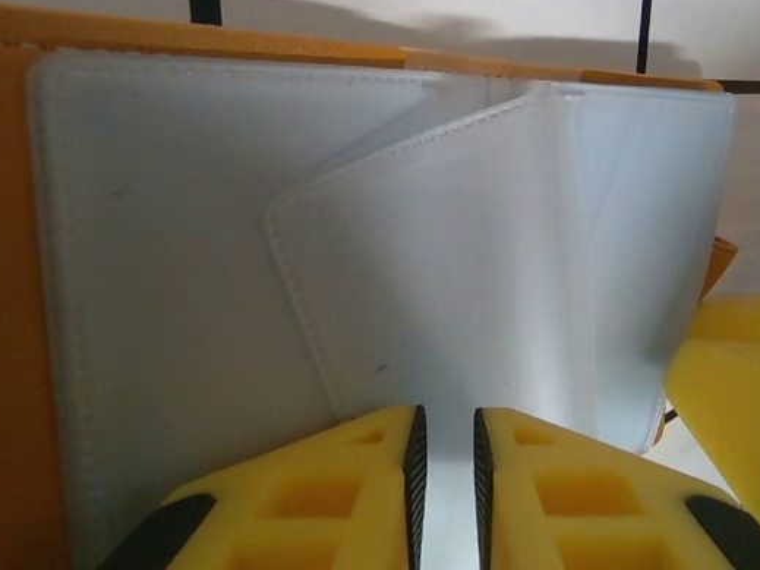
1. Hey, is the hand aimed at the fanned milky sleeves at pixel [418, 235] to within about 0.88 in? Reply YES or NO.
NO
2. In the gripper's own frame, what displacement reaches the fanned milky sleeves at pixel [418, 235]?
left: 0.2 in, up: 1.3 in, forward: 0.2 in
